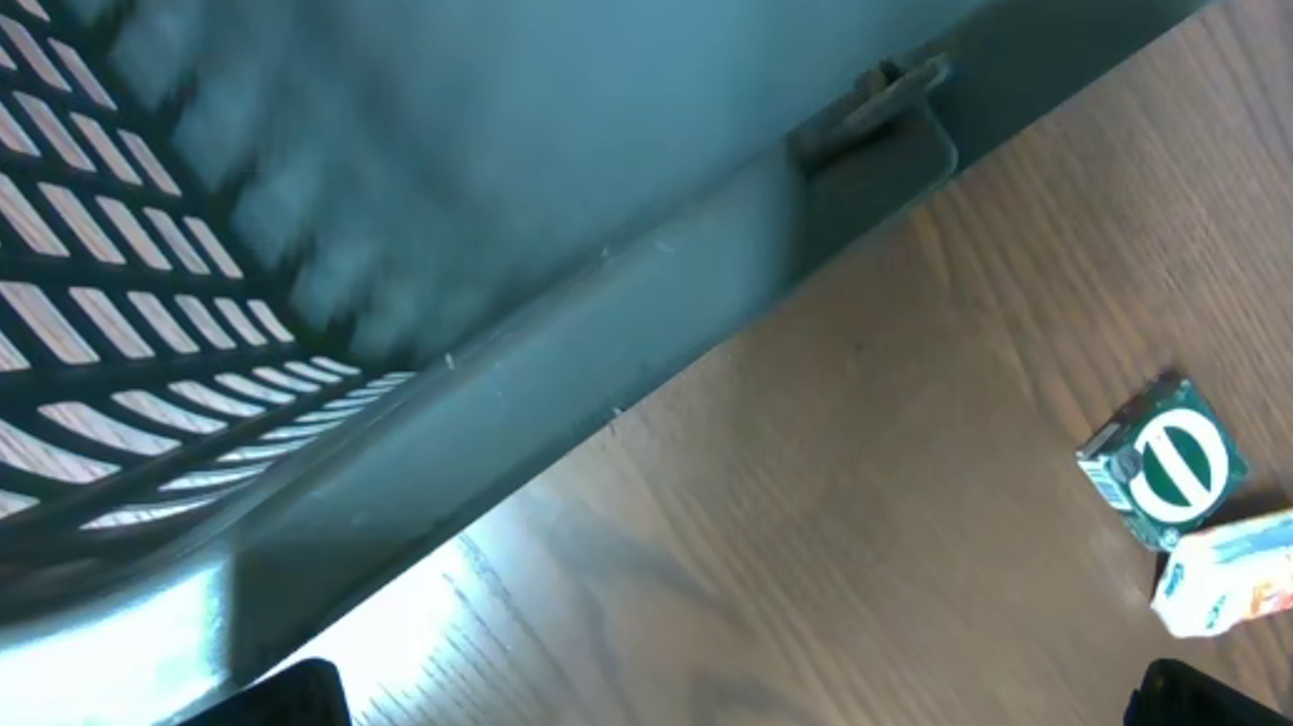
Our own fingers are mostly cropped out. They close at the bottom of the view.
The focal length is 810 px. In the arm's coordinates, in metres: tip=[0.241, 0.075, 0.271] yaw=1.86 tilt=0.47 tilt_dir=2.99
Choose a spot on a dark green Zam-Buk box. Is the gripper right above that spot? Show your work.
Dark green Zam-Buk box: pixel (1161, 460)
Where the gripper would land: (598, 477)
Gap right in the picture ≈ 0.273 m
Gap up in the picture ≈ 0.010 m
Picture right, in the arm's axes = (cos(yaw), sin(yaw)) = (cos(1.86), sin(1.86)) = (-0.285, 0.958)
Picture up, in the arm's axes = (-sin(yaw), cos(yaw)) = (-0.958, -0.285)
Move = gap right · picture right + gap up · picture up = 0.273 · (-0.285, 0.958) + 0.010 · (-0.958, -0.285) = (-0.087, 0.259) m
Goal = tip + move = (0.241, 0.075) + (-0.087, 0.259) = (0.154, 0.334) m
Distance to move = √((-0.087)² + 0.259²) = 0.273 m
Lined up (within 0.02 m)? 0.273 ≥ 0.02, so no
